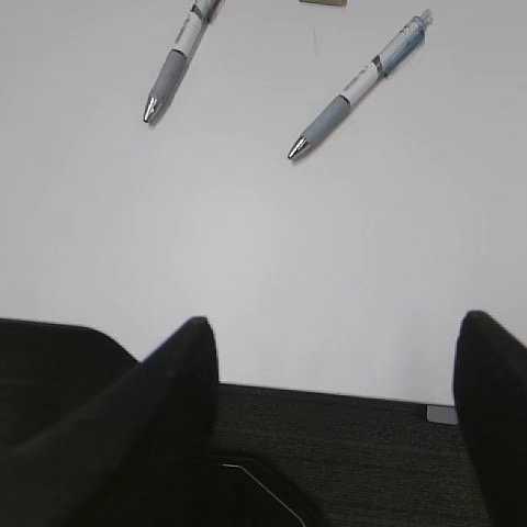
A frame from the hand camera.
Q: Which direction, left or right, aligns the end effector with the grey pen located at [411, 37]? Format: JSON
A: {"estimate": "right"}
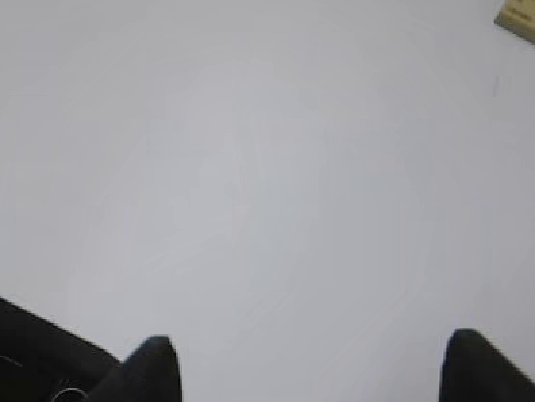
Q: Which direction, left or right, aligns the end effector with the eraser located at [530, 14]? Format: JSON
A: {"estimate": "right"}
